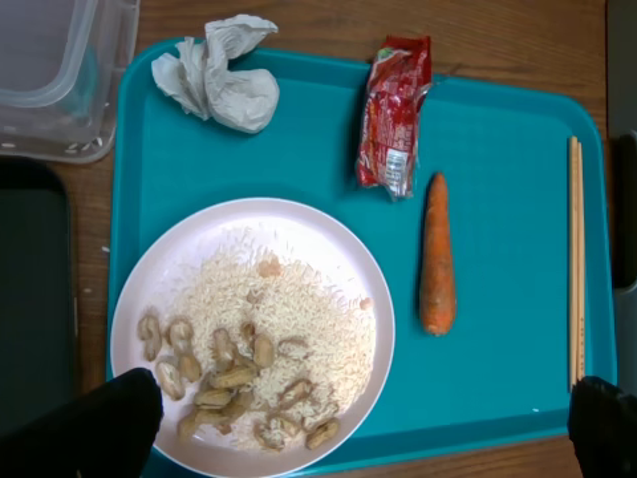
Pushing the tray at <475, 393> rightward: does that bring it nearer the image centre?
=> no
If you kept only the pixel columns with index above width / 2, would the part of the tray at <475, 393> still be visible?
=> yes
